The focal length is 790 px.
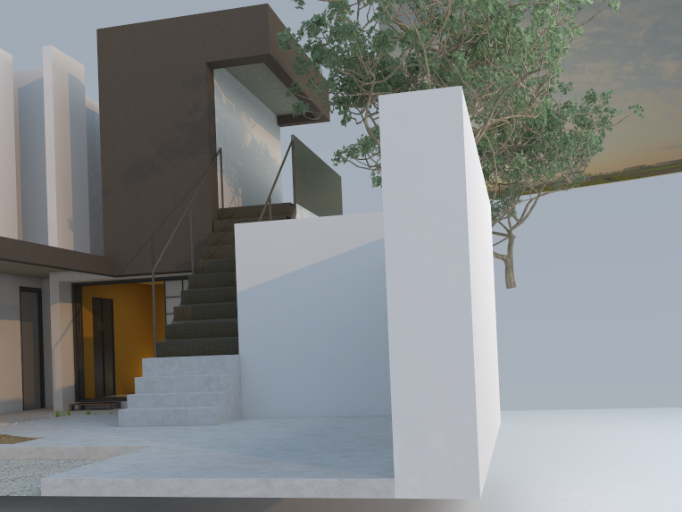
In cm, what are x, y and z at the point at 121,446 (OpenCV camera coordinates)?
(-189, 163, 664)

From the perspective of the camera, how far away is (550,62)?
35.5 ft

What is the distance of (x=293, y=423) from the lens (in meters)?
8.09

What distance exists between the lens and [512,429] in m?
13.3

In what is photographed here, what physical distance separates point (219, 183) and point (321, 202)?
2051 mm

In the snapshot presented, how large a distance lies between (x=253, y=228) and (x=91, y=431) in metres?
2.87

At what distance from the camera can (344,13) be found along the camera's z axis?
10974 mm

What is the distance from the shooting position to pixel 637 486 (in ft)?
25.7

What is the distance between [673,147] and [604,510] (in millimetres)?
15341

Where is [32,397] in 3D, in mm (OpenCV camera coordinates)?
(-5111, 2330, 12824)

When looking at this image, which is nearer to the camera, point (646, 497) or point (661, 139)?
point (646, 497)

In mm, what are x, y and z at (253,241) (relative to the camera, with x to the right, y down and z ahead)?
(-1002, -161, 9100)

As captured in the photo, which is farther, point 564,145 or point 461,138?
point 564,145

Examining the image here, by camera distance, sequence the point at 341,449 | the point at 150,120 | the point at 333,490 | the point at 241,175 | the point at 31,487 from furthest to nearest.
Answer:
the point at 241,175, the point at 150,120, the point at 341,449, the point at 31,487, the point at 333,490

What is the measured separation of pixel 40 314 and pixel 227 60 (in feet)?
17.5

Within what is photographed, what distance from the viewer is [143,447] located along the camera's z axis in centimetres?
659

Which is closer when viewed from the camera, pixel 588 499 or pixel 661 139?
pixel 588 499

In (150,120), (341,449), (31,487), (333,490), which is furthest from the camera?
(150,120)

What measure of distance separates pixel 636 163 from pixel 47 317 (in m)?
14.9

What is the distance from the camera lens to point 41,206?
13485mm

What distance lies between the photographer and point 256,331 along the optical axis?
899 centimetres

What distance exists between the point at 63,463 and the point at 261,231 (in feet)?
11.8

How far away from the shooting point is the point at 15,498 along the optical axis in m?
8.47
